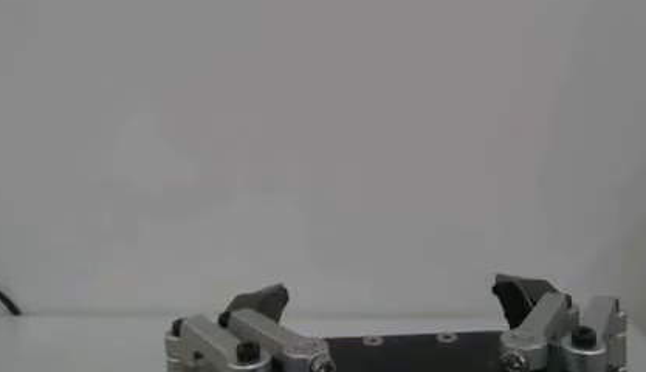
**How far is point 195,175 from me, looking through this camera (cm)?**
58.4 cm.

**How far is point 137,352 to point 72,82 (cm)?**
About 30.0 cm, straight-line.

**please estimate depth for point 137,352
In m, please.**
Close to 0.552 m.

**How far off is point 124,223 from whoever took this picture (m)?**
Roughly 0.611 m.

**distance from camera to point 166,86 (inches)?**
I'd say 22.2 in.

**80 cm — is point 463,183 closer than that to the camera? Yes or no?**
yes

